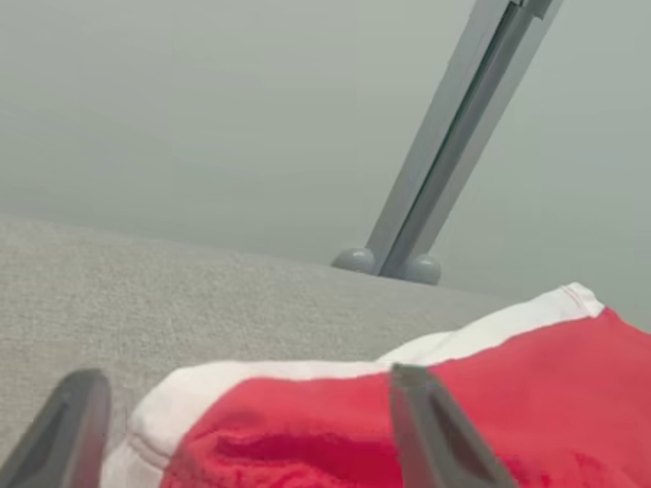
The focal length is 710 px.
1. At what distance from the camera does pixel (x=270, y=91) appear, in mm? No need to be exact. Reply in plain English.
In camera coordinates, pixel (x=270, y=91) has a depth of 574 millimeters.
2. What's the range from the camera to pixel (x=5, y=16), in mm? No need to be exact. Reply in plain English.
The distance from the camera to pixel (x=5, y=16) is 487 millimeters.
3. Who's farther from the camera here, pixel (x=569, y=360) or pixel (x=390, y=91)? Reply in plain English.
Comparing pixel (x=569, y=360) with pixel (x=390, y=91), the object at greater depth is pixel (x=390, y=91).
4. Can you see whether pixel (x=361, y=49) or pixel (x=485, y=254) is farther from the camera? Reply in plain English.
Of pixel (x=361, y=49) and pixel (x=485, y=254), the one farther from the camera is pixel (x=485, y=254).
5. Work out how far pixel (x=198, y=194) is from the camera's viewpoint. Answer in mm. No need to be exact. Reply in plain English.
The distance from the camera to pixel (x=198, y=194) is 600 millimeters.
